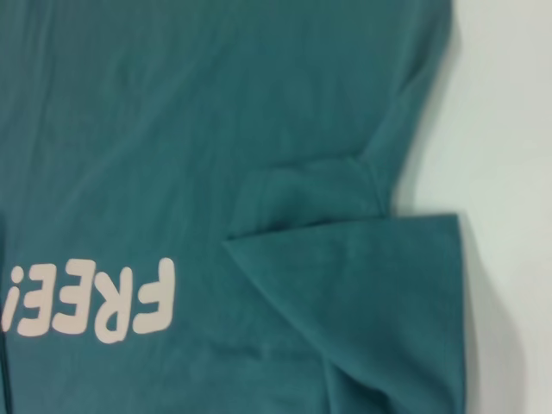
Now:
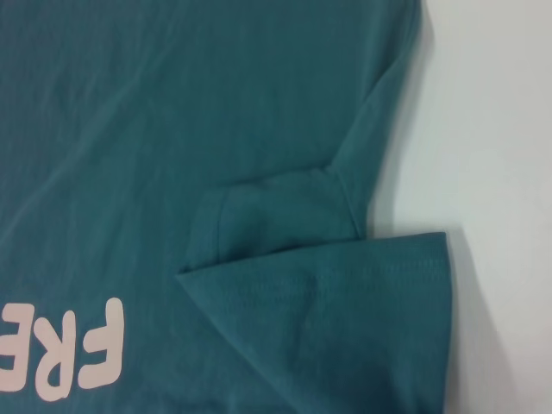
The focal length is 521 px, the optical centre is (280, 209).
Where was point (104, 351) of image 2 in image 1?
[157, 303]
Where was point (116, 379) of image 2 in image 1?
[167, 326]
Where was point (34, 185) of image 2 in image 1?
[97, 158]
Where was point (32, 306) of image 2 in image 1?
[93, 262]
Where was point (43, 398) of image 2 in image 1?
[101, 341]
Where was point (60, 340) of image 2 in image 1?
[118, 292]
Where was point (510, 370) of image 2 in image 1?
[503, 331]
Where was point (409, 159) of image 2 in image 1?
[431, 151]
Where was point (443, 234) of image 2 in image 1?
[455, 215]
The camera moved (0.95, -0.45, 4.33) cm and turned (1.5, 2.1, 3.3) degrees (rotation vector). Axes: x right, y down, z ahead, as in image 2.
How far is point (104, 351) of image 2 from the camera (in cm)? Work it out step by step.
Match in image 1: (157, 303)
Lens distortion: small
Without the rotation = (157, 303) rotated by (-1.5, -2.1, -3.3) degrees = (142, 326)
Disparity in x = 142 - 104 = 38 px
Pixels from centre = 142 - 280 = -138 px
Depth = (focal length × move right - pixels from centre × move ahead) / disparity = (521 × 0.95 - (-138) × 4.33) / 38 = (494.95 - (-597.54)) / 38 = 1092.49 / 38 = 28.7 cm
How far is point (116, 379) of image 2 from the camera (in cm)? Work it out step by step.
Match in image 1: (167, 326)
Lens distortion: small
Without the rotation = (167, 326) rotated by (-1.5, -2.1, -3.3) degrees = (153, 348)
Disparity in x = 153 - 116 = 37 px
Pixels from centre = 153 - 280 = -127 px
Depth = (focal length × move right - pixels from centre × move ahead) / disparity = (521 × 0.95 - (-127) × 4.33) / 37 = (494.95 - (-549.91)) / 37 = 1044.86 / 37 = 28.2 cm
